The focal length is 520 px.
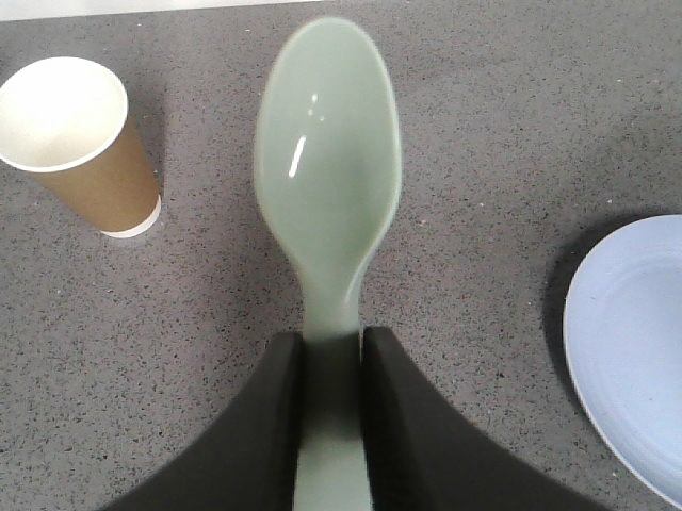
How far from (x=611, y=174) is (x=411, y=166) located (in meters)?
0.17

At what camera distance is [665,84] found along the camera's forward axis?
0.51 m

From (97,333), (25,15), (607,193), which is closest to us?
(97,333)

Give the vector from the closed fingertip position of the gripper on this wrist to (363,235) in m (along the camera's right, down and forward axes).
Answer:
(0.008, -0.029, 0.007)

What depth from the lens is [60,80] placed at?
370 millimetres

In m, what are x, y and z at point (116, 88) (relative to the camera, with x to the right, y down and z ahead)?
(-0.144, -0.097, 0.358)

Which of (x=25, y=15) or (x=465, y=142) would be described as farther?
(x=25, y=15)

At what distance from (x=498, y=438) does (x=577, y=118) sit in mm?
296

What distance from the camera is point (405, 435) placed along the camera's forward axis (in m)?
0.08

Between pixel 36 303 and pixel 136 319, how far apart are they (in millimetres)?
82

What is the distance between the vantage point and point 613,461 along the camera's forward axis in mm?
358

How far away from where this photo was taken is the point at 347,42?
0.14 m

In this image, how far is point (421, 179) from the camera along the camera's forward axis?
0.46 metres

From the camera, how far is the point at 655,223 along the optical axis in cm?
41.5

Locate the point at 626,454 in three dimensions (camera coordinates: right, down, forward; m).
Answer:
(0.196, 0.147, 0.351)

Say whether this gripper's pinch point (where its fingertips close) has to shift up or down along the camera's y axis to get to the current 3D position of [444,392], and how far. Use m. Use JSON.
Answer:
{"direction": "down", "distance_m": 0.085}

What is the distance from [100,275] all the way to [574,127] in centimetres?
43.1

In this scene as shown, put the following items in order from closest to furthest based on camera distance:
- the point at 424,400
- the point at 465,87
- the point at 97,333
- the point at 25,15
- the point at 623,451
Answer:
the point at 424,400, the point at 623,451, the point at 97,333, the point at 465,87, the point at 25,15

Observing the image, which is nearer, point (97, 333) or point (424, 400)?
point (424, 400)

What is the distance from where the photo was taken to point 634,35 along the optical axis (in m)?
0.53

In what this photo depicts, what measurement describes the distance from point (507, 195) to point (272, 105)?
35.0cm

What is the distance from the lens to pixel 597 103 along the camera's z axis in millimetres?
493

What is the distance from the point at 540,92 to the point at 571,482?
33.5 cm

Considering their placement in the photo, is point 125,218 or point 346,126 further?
point 125,218

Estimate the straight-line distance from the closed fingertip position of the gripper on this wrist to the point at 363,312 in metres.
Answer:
0.29

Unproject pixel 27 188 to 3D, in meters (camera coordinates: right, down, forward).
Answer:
(-0.264, -0.038, 0.462)

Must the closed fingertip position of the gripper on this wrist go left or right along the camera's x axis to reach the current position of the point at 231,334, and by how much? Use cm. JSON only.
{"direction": "left", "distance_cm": 7.4}
